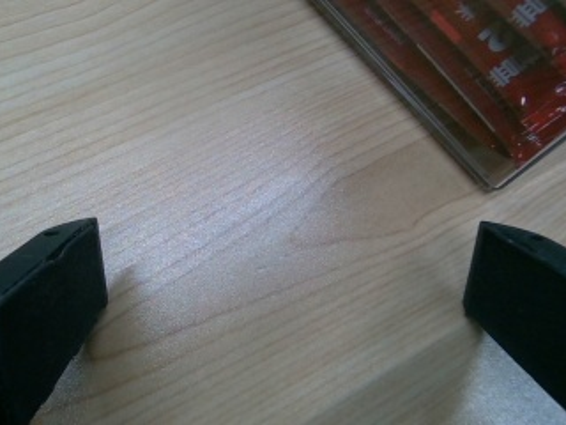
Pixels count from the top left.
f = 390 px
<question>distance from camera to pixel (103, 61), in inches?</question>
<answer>5</answer>
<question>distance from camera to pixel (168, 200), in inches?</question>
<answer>4</answer>
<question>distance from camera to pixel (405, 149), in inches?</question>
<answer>5</answer>
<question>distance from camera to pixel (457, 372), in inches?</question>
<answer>4</answer>
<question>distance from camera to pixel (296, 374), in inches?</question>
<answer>4</answer>
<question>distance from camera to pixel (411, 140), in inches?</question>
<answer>5</answer>
